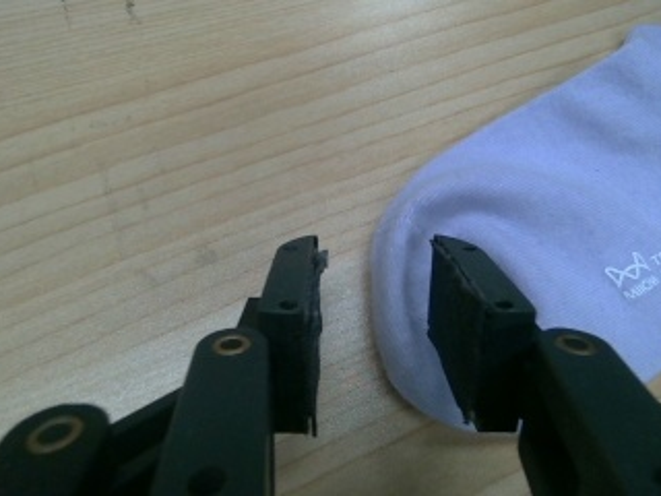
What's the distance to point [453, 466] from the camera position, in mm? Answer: 105mm
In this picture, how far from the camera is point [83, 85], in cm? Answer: 14.2cm
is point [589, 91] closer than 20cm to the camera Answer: yes
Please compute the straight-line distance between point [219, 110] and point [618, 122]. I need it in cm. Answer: 12.2cm
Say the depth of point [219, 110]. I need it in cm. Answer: 14.1cm
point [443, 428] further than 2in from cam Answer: yes
